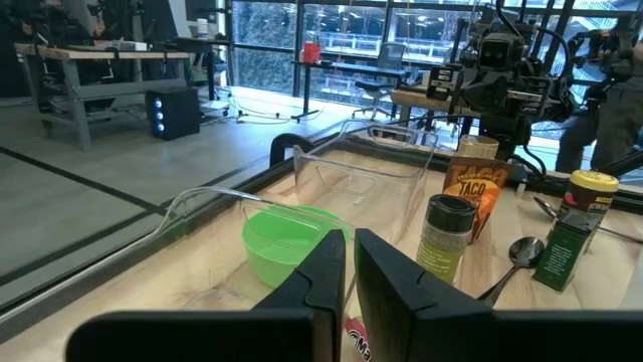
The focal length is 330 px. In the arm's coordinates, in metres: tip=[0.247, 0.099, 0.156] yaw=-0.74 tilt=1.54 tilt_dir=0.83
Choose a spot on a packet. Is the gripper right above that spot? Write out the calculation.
Packet: pixel (476, 177)
Where the gripper would land: below the image
Error right in the image ≈ 0.190 m
Error up in the image ≈ 0.295 m
Image right, in the arm's axes = (cos(yaw), sin(yaw)) = (cos(-0.74), sin(-0.74)) = (0.738, -0.674)
Image up, in the arm's axes = (-sin(yaw), cos(yaw)) = (0.674, 0.738)
Move = error right * image right + error up * image up = 0.190 * (0.738, -0.674) + 0.295 * (0.674, 0.738) = (0.339, 0.090) m
New position = tip + move = (0.247, 0.099) + (0.339, 0.090) = (0.586, 0.189) m
Length of the move = sqrt(0.339^2 + 0.090^2) = 0.351 m
Lined up (within 0.02 m)? 0.351 >= 0.02, so no
